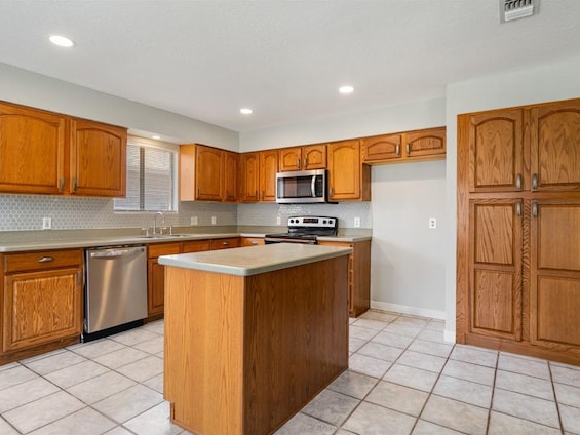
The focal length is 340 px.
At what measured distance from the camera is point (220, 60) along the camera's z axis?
2784 millimetres

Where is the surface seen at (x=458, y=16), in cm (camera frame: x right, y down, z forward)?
(107, -127, 217)

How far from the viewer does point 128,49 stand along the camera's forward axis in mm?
2604

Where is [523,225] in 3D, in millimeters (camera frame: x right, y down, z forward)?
(2003, 66, 2953)

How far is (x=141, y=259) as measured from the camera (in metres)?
3.55

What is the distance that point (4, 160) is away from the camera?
2800 millimetres

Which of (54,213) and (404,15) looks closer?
(404,15)

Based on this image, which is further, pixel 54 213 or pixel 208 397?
pixel 54 213

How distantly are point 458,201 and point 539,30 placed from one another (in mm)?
1434

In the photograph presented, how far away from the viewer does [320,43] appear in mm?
2511

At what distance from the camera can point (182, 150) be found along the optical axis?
15.5 ft

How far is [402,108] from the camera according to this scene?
393 centimetres

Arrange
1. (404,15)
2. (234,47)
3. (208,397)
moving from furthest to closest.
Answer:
(234,47) > (404,15) > (208,397)

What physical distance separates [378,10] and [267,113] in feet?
7.74

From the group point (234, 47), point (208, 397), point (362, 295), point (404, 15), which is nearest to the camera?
point (208, 397)

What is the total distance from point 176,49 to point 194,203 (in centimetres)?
264

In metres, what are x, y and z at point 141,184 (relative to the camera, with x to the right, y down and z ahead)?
(-1.88, -0.42, 4.31)

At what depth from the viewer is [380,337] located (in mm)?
3379

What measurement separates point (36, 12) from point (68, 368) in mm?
2485

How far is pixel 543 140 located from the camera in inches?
113

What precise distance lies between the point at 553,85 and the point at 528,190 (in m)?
0.88

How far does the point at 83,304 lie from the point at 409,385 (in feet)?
9.26

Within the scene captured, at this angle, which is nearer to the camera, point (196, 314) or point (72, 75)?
point (196, 314)
